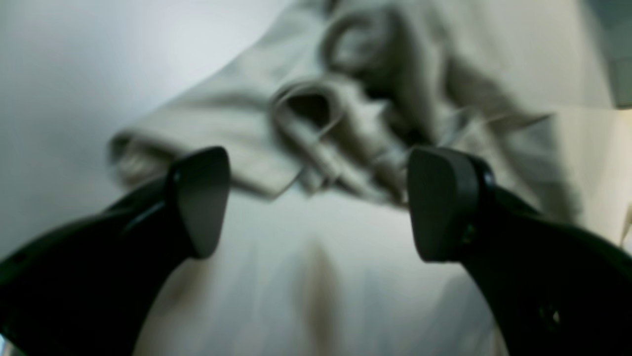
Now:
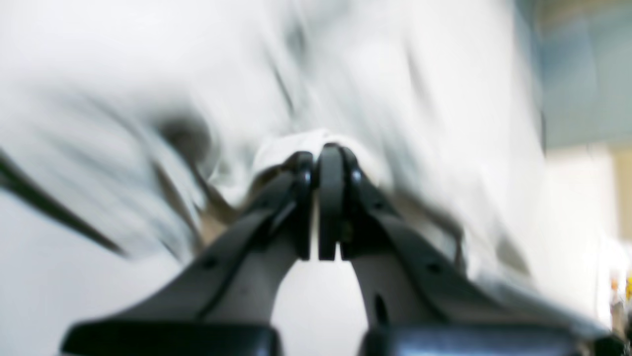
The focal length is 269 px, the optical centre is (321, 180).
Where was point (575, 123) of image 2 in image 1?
out of view
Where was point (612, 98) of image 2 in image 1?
out of view
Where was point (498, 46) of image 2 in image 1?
out of view
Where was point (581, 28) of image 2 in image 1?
out of view
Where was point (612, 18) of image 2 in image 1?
out of view
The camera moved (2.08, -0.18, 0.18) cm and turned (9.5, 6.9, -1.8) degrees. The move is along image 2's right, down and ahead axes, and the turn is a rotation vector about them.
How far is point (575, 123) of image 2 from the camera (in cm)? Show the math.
Same point in image 1: out of view, so can't triangulate
Depth by eye: about 55.2 cm
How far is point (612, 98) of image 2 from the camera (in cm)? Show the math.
Same point in image 1: out of view, so can't triangulate
Depth by eye: about 51.5 cm
